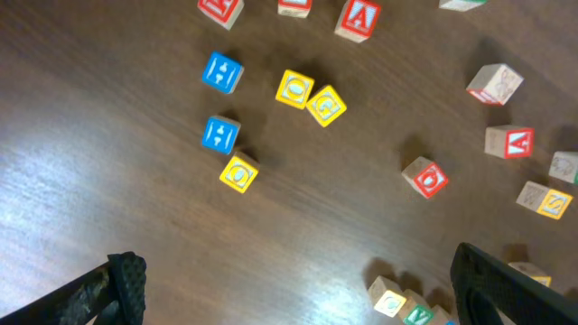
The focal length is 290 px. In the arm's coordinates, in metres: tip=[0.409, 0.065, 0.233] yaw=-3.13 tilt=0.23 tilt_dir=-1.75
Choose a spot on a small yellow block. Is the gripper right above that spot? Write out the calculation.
Small yellow block: pixel (295, 87)
Spot straight below the gripper: (279, 144)
Offset right in the image ≈ 0.016 m
Offset up in the image ≈ 0.063 m
Image right, in the arm's axes = (cos(yaw), sin(yaw)) = (cos(-3.13), sin(-3.13)) = (-1.000, -0.012)
Image up, in the arm's axes = (-sin(yaw), cos(yaw)) = (0.012, -1.000)
Move = offset right * image right + offset up * image up = 0.016 * (-1.000, -0.012) + 0.063 * (0.012, -1.000) = (-0.015, -0.063) m
New position = tip + move = (0.409, 0.065) + (-0.015, -0.063) = (0.394, 0.002) m
Length of the move = sqrt((-0.015)^2 + (-0.063)^2) = 0.065 m
Lined up (within 0.02 m)? 0.065 >= 0.02, so no
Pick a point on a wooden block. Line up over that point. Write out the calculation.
Wooden block: pixel (497, 81)
Spot straight below the gripper: (279, 144)
Offset right in the image ≈ 0.220 m
Offset up in the image ≈ 0.070 m
Image right, in the arm's axes = (cos(yaw), sin(yaw)) = (cos(-3.13), sin(-3.13)) = (-1.000, -0.012)
Image up, in the arm's axes = (-sin(yaw), cos(yaw)) = (0.012, -1.000)
Move = offset right * image right + offset up * image up = 0.220 * (-1.000, -0.012) + 0.070 * (0.012, -1.000) = (-0.219, -0.073) m
New position = tip + move = (0.409, 0.065) + (-0.219, -0.073) = (0.190, -0.008) m
Length of the move = sqrt((-0.219)^2 + (-0.073)^2) = 0.231 m
Lined up before the move (within 0.02 m)? 0.231 >= 0.02, so no
